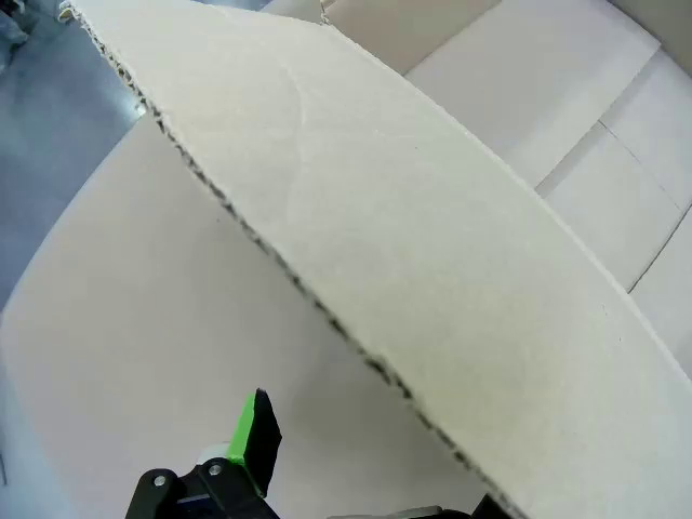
depth to the spot at pixel [32, 203] (inches): 50
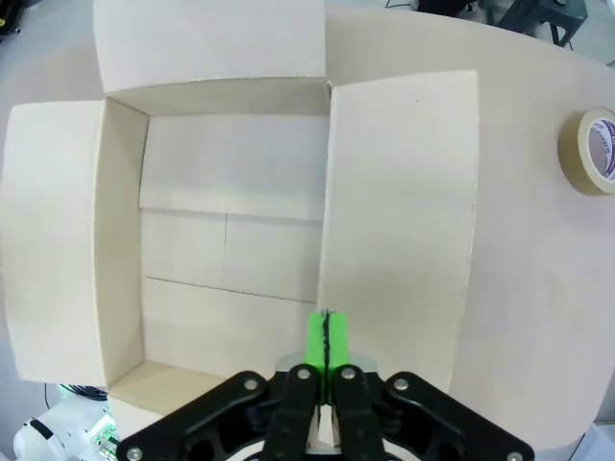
depth to the spot at pixel [400, 184] (inches): 11
